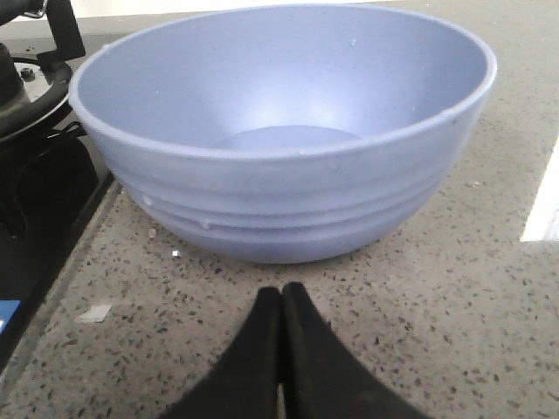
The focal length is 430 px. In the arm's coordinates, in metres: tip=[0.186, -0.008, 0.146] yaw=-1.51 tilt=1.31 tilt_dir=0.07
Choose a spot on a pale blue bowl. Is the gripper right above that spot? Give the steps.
Pale blue bowl: pixel (279, 140)
Spot straight below the gripper: (292, 380)
Offset right in the picture ≈ -0.001 m
Offset up in the picture ≈ 0.132 m
Picture right, in the arm's axes = (cos(yaw), sin(yaw)) = (cos(-1.51), sin(-1.51)) = (0.061, -0.998)
Picture up, in the arm's axes = (-sin(yaw), cos(yaw)) = (0.998, 0.061)
Move = offset right × picture right + offset up × picture up = -0.001 × (0.061, -0.998) + 0.132 × (0.998, 0.061) = (0.132, 0.009) m
New position = tip + move = (0.186, -0.008) + (0.132, 0.009) = (0.318, 0.001) m
Length of the move = √(0.132² + 0.009²) = 0.132 m
Lined up (within 0.02 m)? 0.132 ≥ 0.02, so no
